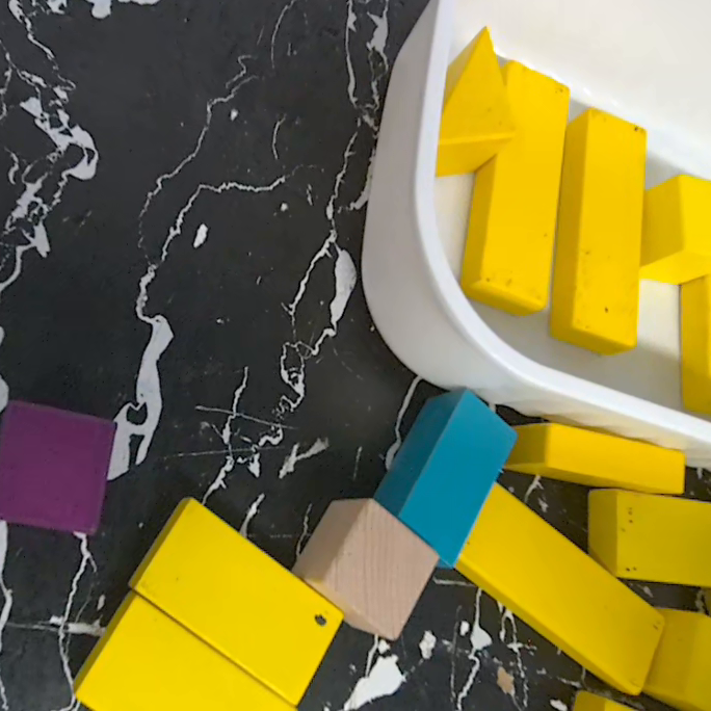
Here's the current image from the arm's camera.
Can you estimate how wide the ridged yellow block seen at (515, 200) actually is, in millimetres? 34mm
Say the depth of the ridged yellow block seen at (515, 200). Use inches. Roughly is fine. 10in
